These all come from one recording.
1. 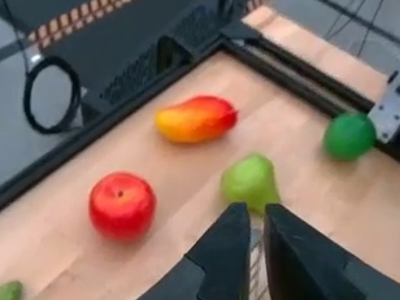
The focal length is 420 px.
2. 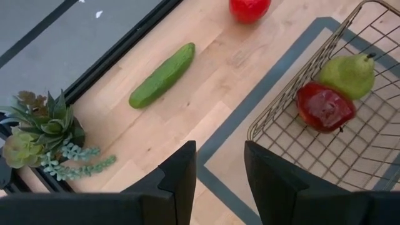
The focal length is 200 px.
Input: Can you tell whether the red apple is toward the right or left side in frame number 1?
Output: Left
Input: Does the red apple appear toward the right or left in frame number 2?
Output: Right
